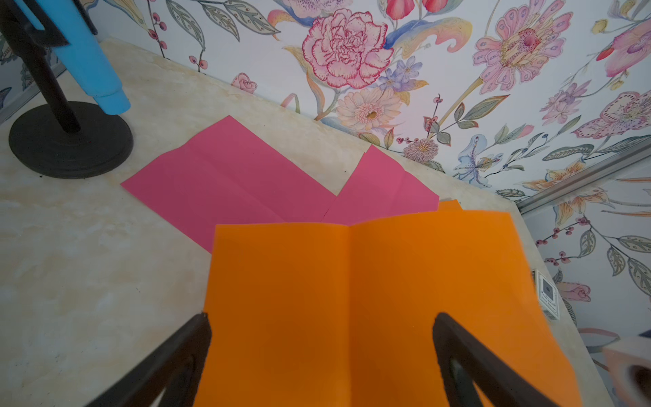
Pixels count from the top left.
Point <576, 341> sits 522 millimetres from the camera.
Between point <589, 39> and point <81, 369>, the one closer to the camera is point <81, 369>.
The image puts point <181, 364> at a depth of 78 millimetres.
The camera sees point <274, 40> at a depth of 406 millimetres.
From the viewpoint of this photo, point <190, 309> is 263 millimetres away.
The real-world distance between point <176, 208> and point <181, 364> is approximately 279 millimetres.
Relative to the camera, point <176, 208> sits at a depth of 310 millimetres.
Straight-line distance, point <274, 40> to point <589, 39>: 542 millimetres.
